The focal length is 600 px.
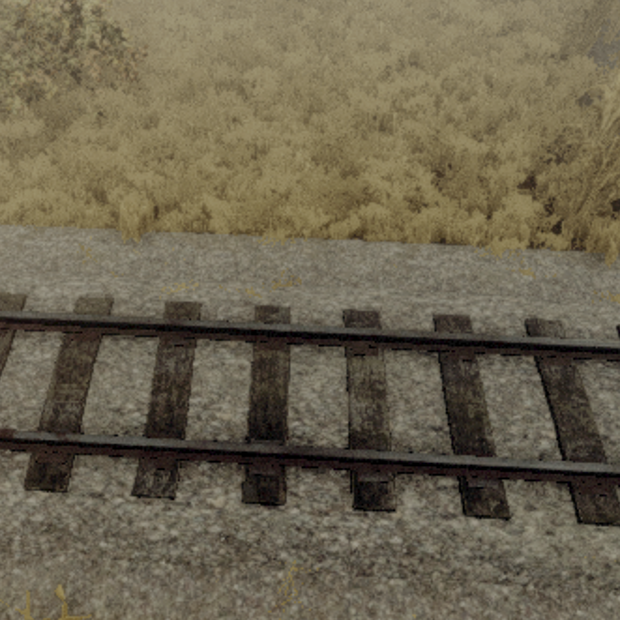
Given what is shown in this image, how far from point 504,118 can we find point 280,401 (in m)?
7.01

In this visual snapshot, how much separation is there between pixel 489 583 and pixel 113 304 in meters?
4.95

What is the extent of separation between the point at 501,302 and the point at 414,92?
5245 millimetres

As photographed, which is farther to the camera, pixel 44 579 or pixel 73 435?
pixel 73 435

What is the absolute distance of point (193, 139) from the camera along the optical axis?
33.8ft

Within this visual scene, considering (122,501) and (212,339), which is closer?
(122,501)

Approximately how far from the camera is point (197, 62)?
11197 millimetres

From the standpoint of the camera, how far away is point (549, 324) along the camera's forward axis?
23.8 feet

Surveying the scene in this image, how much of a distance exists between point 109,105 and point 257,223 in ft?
11.8

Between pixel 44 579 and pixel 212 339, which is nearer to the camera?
pixel 44 579

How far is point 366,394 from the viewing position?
633cm

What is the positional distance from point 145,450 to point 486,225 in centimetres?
581

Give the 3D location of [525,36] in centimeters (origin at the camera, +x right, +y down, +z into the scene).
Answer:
(388, -492, 1277)

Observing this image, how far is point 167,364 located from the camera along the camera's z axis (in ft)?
20.8

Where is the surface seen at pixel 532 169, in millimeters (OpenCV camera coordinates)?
(3394, -2072, 10389)

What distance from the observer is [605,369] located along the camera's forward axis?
6.95 meters

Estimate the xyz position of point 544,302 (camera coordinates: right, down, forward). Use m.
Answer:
(2.74, -0.01, 7.68)

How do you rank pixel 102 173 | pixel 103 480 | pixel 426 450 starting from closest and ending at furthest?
pixel 103 480 → pixel 426 450 → pixel 102 173

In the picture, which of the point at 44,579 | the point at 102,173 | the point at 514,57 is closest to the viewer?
the point at 44,579

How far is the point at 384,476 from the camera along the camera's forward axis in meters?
5.67

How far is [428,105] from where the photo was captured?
430 inches

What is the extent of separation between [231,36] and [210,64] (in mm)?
1251

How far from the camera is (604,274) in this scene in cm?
827
